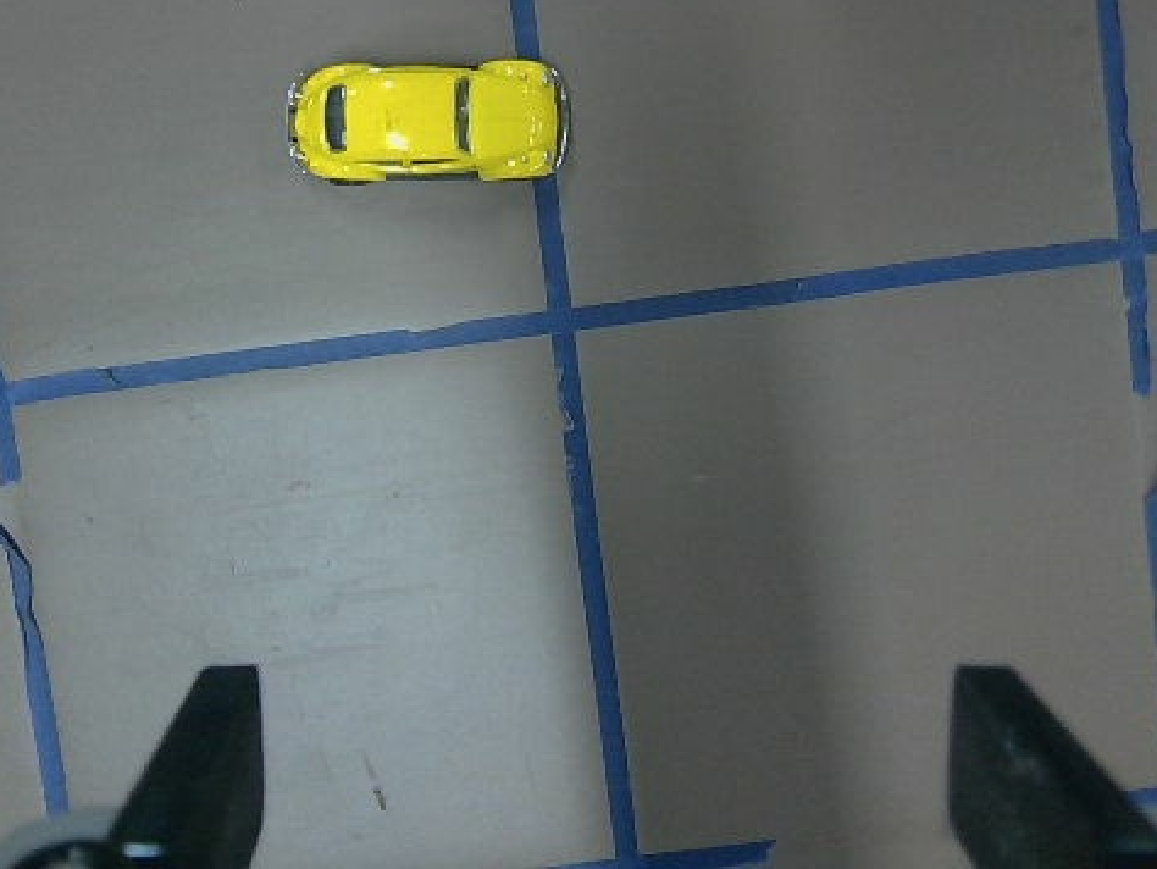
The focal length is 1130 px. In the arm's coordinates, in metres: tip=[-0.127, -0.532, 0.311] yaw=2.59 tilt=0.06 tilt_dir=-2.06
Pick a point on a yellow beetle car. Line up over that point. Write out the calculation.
Yellow beetle car: pixel (364, 123)
Going straight down, the gripper lands at: (542, 385)
Error right in the image ~ -0.070 m
Error up in the image ~ 0.110 m
Image right, in the arm's axes = (cos(yaw), sin(yaw)) = (cos(2.59), sin(2.59)) = (-0.852, 0.524)
Image up, in the arm's axes = (-sin(yaw), cos(yaw)) = (-0.524, -0.852)
Move = error right * image right + error up * image up = -0.070 * (-0.852, 0.524) + 0.110 * (-0.524, -0.852) = (0.002, -0.130) m
New position = tip + move = (-0.127, -0.532) + (0.002, -0.130) = (-0.125, -0.662) m
Distance to move = sqrt(0.002**2 + (-0.130)**2) = 0.130 m
Lined up to begin with (within 0.02 m)? 0.130 >= 0.02, so no
